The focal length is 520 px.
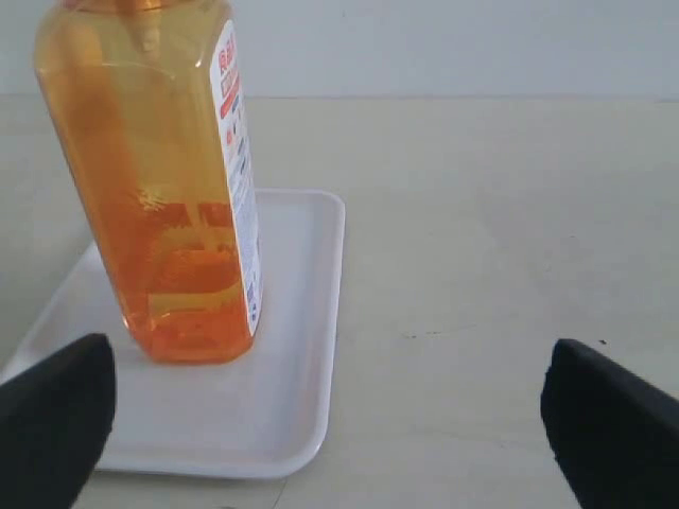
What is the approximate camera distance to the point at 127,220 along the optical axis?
26.2cm

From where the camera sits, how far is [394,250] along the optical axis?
0.416 meters

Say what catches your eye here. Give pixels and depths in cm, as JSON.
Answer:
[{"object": "white tray", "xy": [288, 393], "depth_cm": 30.9}, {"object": "orange soap bottle", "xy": [160, 180], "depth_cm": 24.9}]

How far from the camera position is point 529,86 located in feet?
2.101

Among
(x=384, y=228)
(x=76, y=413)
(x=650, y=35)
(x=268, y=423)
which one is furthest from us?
(x=650, y=35)

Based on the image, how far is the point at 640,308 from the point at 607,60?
14.76 inches

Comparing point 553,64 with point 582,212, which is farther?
point 553,64

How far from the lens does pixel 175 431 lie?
0.291 metres

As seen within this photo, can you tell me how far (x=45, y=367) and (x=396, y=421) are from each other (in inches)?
9.08

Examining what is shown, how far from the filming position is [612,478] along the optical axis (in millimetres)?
96

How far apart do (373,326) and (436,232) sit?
0.119 meters

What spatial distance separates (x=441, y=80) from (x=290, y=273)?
36.7cm

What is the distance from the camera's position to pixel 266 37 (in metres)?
0.620

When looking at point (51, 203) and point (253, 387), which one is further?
point (51, 203)

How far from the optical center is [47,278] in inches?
15.54

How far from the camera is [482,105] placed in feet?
2.083

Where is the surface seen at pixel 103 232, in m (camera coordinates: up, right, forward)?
(0.000, -0.120, 0.268)

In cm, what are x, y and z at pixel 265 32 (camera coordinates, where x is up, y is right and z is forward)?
(23.6, -8.5, 61.6)
